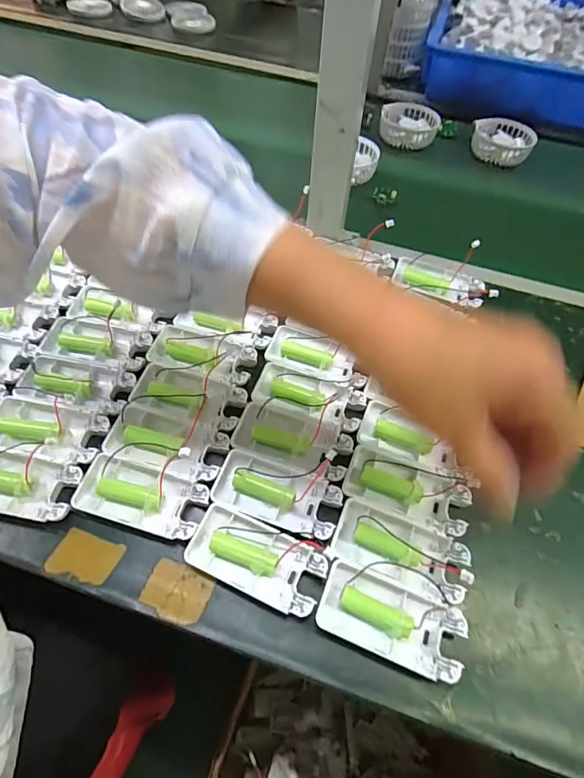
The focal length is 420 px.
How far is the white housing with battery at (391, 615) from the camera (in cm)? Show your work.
Endpoints: (318, 604), (464, 668)
Actual size ≈ 10.6 cm
Size in pixels = √((464 − 318)² + (668 − 604)²) = 159 px
Distance from the camera = focal length × actual size ÷ size in pixels = 420 × 10.6 ÷ 159 = 28.0 cm
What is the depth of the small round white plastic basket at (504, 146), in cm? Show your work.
Endpoints: (470, 142), (537, 142)
Actual size ≈ 10.4 cm
Size in pixels = 537 − 470 = 67 px
Distance from the camera = focal length × actual size ÷ size in pixels = 420 × 10.4 ÷ 67 = 65.2 cm
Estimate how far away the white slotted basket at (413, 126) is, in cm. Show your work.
Endpoints: (378, 126), (441, 126)
Actual size ≈ 10.1 cm
Size in pixels = 441 − 378 = 63 px
Distance from the camera = focal length × actual size ÷ size in pixels = 420 × 10.1 ÷ 63 = 67.3 cm
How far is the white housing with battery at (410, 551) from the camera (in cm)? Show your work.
Endpoints: (337, 523), (471, 584)
Actual size ≈ 10.6 cm
Size in pixels = √((471 − 337)² + (584 − 523)²) = 147 px
Distance from the camera = focal length × actual size ÷ size in pixels = 420 × 10.6 ÷ 147 = 30.3 cm
